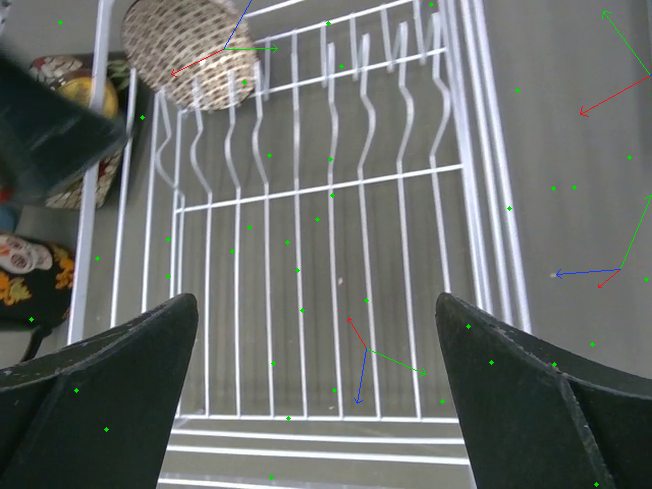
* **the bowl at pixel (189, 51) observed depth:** 14.7 in.
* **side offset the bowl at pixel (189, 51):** Left by 4.9 in.
